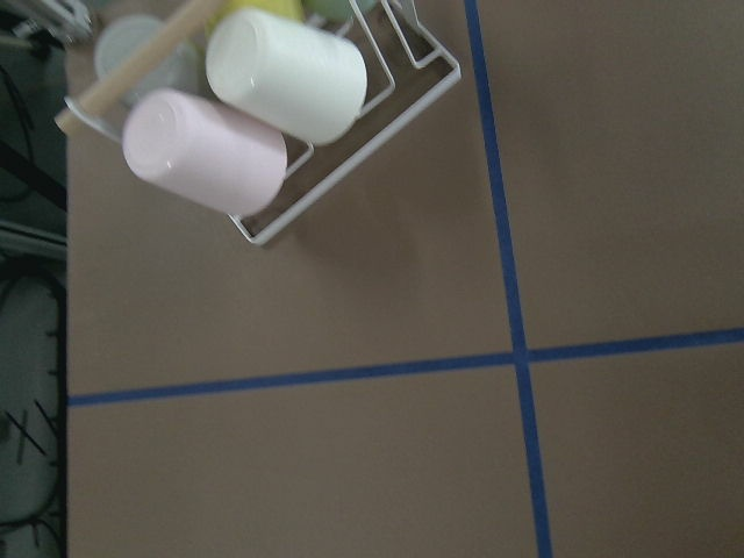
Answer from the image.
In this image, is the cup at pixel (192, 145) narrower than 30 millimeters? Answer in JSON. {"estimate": false}
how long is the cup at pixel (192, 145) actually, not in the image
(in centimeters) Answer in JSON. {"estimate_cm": 10.1}
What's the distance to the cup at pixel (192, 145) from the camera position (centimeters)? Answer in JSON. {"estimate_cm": 32.1}
